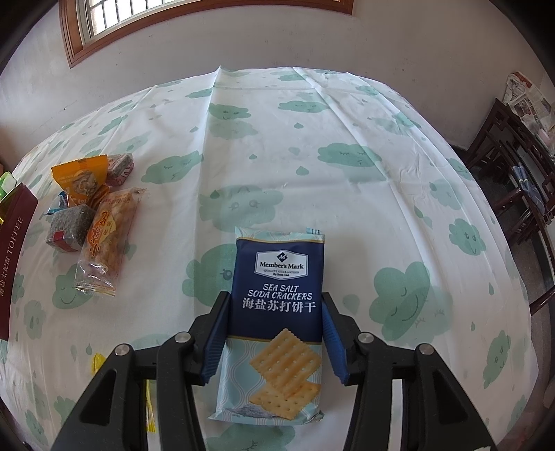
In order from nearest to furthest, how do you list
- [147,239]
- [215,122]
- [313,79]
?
[147,239]
[215,122]
[313,79]

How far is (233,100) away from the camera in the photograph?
0.27 metres

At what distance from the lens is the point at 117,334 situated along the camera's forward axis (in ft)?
0.36

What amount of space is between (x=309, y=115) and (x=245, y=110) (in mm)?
86

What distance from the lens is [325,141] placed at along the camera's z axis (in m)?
0.21

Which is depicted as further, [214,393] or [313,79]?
[313,79]

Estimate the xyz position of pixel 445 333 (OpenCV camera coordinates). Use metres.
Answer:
(0.131, 0.071, 0.111)

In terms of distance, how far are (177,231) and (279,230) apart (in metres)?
0.08

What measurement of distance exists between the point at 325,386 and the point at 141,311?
128mm

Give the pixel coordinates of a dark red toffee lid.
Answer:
[14,249]

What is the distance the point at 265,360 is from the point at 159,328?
7.3 cm

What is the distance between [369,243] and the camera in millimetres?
150

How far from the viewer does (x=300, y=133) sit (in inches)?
8.60

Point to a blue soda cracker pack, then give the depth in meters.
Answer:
[279,298], 0.110 meters

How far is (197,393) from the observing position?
9.7cm

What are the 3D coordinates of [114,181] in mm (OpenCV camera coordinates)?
(-163, -60, 170)

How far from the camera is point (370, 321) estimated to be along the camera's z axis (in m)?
0.12

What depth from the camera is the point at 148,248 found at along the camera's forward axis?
144 mm

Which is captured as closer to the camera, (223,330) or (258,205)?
(223,330)
